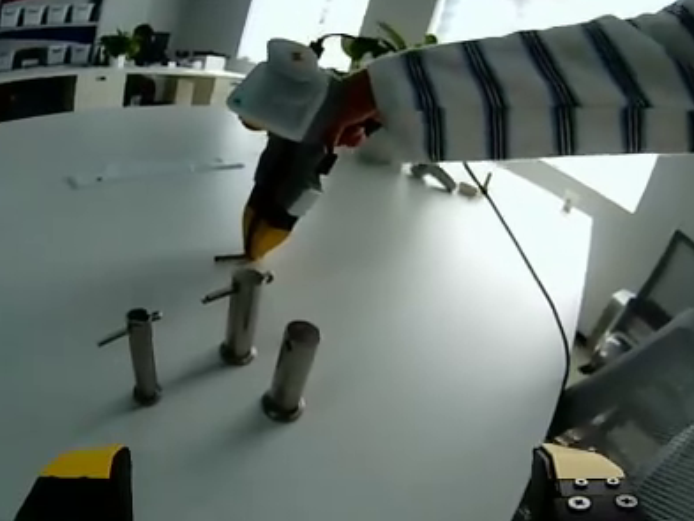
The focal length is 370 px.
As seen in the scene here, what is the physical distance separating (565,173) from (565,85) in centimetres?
228.5

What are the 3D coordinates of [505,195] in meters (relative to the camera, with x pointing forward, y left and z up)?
(1.120, -0.512, 0.216)

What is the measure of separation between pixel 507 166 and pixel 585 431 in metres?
2.322

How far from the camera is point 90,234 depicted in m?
0.315

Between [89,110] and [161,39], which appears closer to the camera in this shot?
[89,110]

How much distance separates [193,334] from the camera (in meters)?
0.250

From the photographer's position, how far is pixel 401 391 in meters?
0.263

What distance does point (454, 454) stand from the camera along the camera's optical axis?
0.222m

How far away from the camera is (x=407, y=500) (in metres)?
0.183

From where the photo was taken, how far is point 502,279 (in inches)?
19.74

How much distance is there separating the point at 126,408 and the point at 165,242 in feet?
0.659

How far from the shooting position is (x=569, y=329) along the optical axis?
0.437 metres

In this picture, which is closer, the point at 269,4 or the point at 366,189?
the point at 366,189

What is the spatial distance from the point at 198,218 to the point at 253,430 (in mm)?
280

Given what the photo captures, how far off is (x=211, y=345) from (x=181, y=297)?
5.9cm

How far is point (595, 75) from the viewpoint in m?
0.168

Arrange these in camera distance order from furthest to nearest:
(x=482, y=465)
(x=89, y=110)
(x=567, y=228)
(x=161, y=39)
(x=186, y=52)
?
(x=186, y=52) > (x=161, y=39) > (x=567, y=228) > (x=89, y=110) > (x=482, y=465)

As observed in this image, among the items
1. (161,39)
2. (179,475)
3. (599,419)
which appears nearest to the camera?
(179,475)

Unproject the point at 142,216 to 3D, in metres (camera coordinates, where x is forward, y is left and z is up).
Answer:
(0.373, 0.228, 0.053)

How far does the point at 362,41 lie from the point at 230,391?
837mm

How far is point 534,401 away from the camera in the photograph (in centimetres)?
29.1

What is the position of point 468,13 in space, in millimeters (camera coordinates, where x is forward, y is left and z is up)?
(2161, -894, 1787)

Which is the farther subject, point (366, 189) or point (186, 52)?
point (186, 52)
